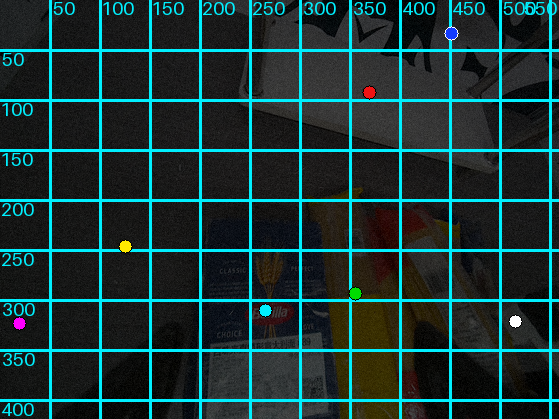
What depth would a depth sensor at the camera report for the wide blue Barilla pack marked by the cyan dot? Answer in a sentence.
It's about 25.1 cm away.
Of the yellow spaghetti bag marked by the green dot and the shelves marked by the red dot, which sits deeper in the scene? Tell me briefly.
The shelves, by depth.
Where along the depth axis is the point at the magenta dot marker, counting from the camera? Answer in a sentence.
That's 26.4 cm.
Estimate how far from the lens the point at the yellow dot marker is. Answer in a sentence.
I'd estimate 31.0 cm.
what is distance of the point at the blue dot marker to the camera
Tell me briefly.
About 53.3 cm from the camera.
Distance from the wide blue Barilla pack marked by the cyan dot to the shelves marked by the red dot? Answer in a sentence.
My estimate is 39.2 cm.
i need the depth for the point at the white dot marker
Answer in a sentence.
The depth is 20.6 cm.
